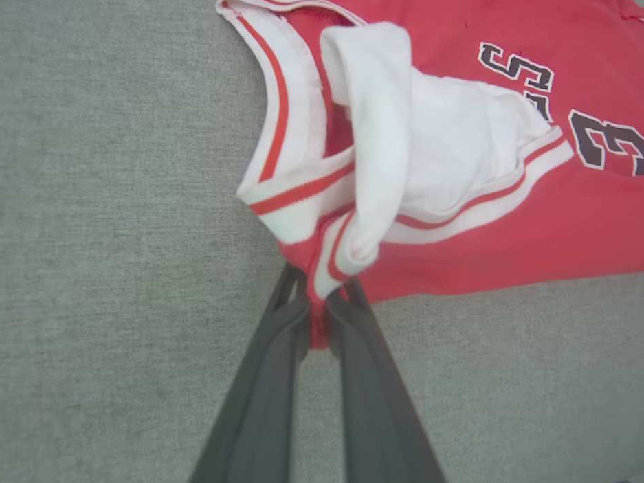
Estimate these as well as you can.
### What's the depth of pixel [102, 224] in this frame? I need it in centimetres. Reply in plain English.
That's 14.9 cm.

### Need depth of the spot at [447, 154] from the camera. I need it in centimetres. Reply in plain English.
It's roughly 11.2 cm from the lens.

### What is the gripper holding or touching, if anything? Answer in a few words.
Part of a red and white jersey.

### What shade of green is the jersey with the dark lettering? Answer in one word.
Red

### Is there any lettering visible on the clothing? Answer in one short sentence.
Yes, there are dark letters with white outlines on it.

### How far away does pixel [132, 33] sit from the point where this was shot? I need it in centimetres. Reply in plain English.
Close to 16.9 cm.

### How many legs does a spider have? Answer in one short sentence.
A spider has eight legs.

